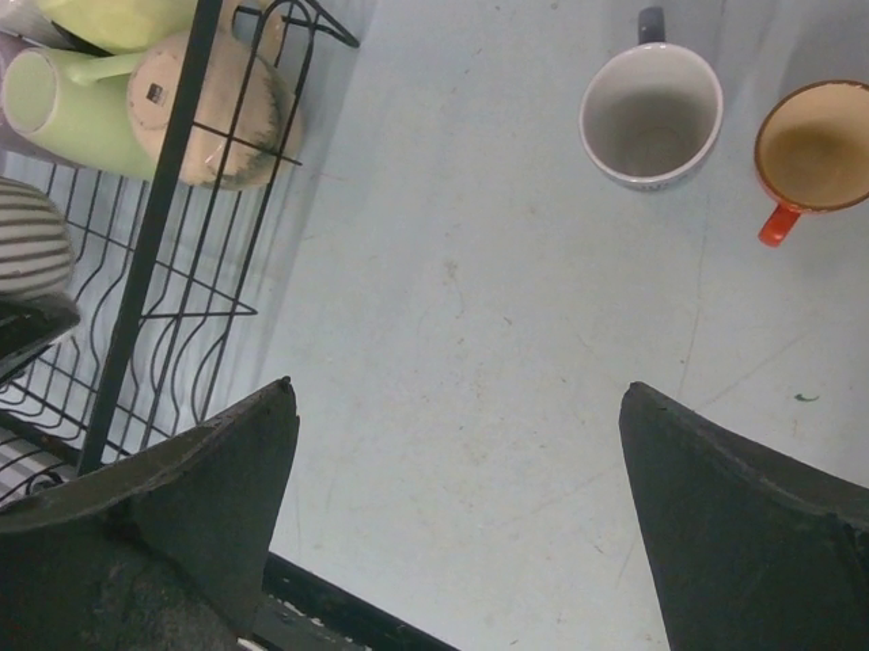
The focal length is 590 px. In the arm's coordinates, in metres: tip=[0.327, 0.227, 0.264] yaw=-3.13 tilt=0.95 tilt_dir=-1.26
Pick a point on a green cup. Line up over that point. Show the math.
Green cup: pixel (64, 87)
Where the gripper would land: (604, 350)
Error right in the image ≈ -0.324 m
Error up in the image ≈ 0.169 m
Image right, in the arm's axes = (cos(yaw), sin(yaw)) = (cos(-3.13), sin(-3.13)) = (-1.000, -0.012)
Image up, in the arm's axes = (-sin(yaw), cos(yaw)) = (0.012, -1.000)
Move = error right · image right + error up · image up = -0.324 · (-1.000, -0.012) + 0.169 · (0.012, -1.000) = (0.326, -0.165) m
Target = tip + move = (0.327, 0.227) + (0.326, -0.165) = (0.653, 0.062) m
Length of the move = √(0.326² + (-0.165)²) = 0.365 m
Lined up already (within 0.02 m)? 0.365 ≥ 0.02, so no
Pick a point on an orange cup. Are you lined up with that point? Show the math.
Orange cup: pixel (833, 132)
Where the gripper would land: (604, 350)
Error right in the image ≈ 0.126 m
Error up in the image ≈ 0.123 m
Image right, in the arm's axes = (cos(yaw), sin(yaw)) = (cos(-3.13), sin(-3.13)) = (-1.000, -0.012)
Image up, in the arm's axes = (-sin(yaw), cos(yaw)) = (0.012, -1.000)
Move = error right · image right + error up · image up = 0.126 · (-1.000, -0.012) + 0.123 · (0.012, -1.000) = (-0.125, -0.125) m
Target = tip + move = (0.327, 0.227) + (-0.125, -0.125) = (0.202, 0.102) m
Length of the move = √((-0.125)² + (-0.125)²) = 0.177 m
Lined up (within 0.02 m)? 0.177 ≥ 0.02, so no
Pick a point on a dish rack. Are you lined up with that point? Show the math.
Dish rack: pixel (197, 274)
Where the gripper would land: (604, 350)
Error right in the image ≈ -0.341 m
Error up in the image ≈ 0.058 m
Image right, in the arm's axes = (cos(yaw), sin(yaw)) = (cos(-3.13), sin(-3.13)) = (-1.000, -0.012)
Image up, in the arm's axes = (-sin(yaw), cos(yaw)) = (0.012, -1.000)
Move = error right · image right + error up · image up = -0.341 · (-1.000, -0.012) + 0.058 · (0.012, -1.000) = (0.342, -0.054) m
Target = tip + move = (0.327, 0.227) + (0.342, -0.054) = (0.669, 0.173) m
Length of the move = √(0.342² + (-0.054)²) = 0.346 m
Lined up (within 0.02 m)? 0.346 ≥ 0.02, so no
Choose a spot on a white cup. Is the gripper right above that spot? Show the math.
White cup: pixel (652, 98)
Where the gripper would land: (604, 350)
Error right in the image ≈ 0.034 m
Error up in the image ≈ 0.142 m
Image right, in the arm's axes = (cos(yaw), sin(yaw)) = (cos(-3.13), sin(-3.13)) = (-1.000, -0.012)
Image up, in the arm's axes = (-sin(yaw), cos(yaw)) = (0.012, -1.000)
Move = error right · image right + error up · image up = 0.034 · (-1.000, -0.012) + 0.142 · (0.012, -1.000) = (-0.032, -0.142) m
Target = tip + move = (0.327, 0.227) + (-0.032, -0.142) = (0.295, 0.085) m
Length of the move = √((-0.032)² + (-0.142)²) = 0.146 m
Lined up (within 0.02 m)? 0.146 ≥ 0.02, so no
